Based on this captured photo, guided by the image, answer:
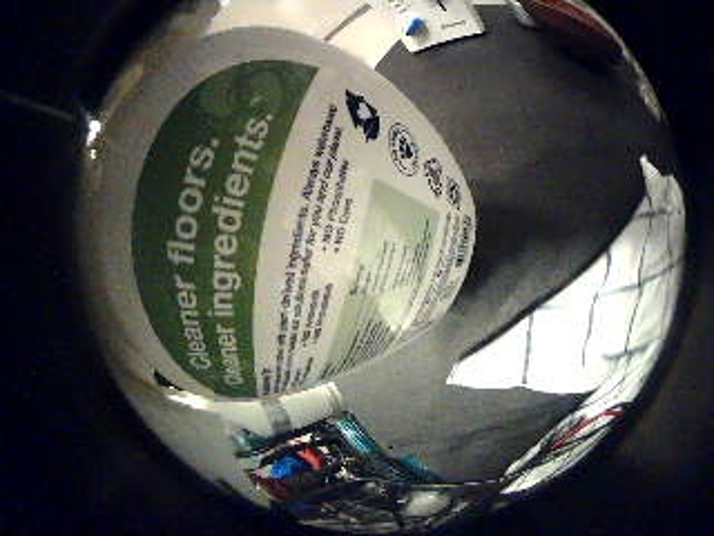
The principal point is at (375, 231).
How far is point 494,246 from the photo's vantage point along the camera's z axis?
116mm

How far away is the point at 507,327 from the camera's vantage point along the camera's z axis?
0.292 ft

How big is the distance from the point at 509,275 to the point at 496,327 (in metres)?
0.041

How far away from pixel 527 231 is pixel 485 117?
12.5 cm

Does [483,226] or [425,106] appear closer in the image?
[483,226]

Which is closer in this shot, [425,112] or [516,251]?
[516,251]

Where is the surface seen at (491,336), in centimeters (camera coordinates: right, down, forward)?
(8.3, 8.1, 9.6)

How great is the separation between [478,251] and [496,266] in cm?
1.9

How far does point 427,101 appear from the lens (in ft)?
0.639

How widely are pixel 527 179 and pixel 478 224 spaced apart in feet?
0.190

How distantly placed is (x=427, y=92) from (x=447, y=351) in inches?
12.31

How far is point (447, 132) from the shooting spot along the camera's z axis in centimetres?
16.6

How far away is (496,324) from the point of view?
0.099 metres

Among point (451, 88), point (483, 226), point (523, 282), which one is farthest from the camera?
point (451, 88)

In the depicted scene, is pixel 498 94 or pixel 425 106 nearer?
pixel 498 94

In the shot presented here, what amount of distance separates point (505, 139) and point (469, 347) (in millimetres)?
185

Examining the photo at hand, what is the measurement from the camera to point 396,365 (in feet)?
0.459

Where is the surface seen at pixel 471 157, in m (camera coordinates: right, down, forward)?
(0.089, -0.067, 0.143)

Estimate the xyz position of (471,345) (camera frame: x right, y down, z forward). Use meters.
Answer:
(0.073, 0.094, 0.106)

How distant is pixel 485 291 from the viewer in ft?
0.368

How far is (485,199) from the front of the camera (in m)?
0.128

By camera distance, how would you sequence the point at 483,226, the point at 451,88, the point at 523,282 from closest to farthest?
the point at 523,282 < the point at 483,226 < the point at 451,88

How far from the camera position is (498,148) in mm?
126
